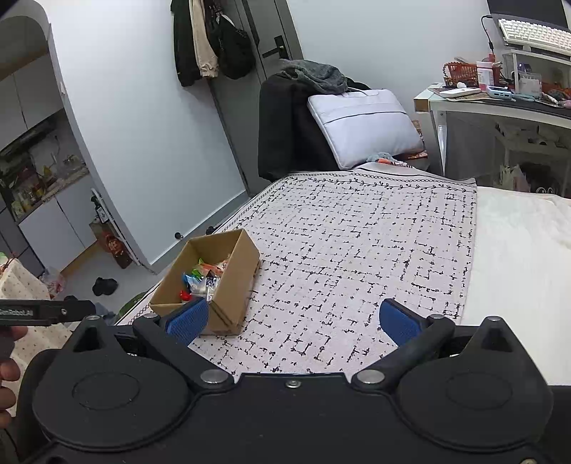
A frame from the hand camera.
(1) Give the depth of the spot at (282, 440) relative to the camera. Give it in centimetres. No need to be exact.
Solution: That's 4 centimetres.
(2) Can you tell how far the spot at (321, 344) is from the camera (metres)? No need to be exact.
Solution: Looks like 0.37 metres.
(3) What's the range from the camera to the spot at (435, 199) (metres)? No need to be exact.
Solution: It's 0.57 metres away.
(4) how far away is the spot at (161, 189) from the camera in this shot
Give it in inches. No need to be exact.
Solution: 58 inches or so.
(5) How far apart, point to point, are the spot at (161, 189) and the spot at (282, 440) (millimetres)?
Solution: approx 1678 millimetres
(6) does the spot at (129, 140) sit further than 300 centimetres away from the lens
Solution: no
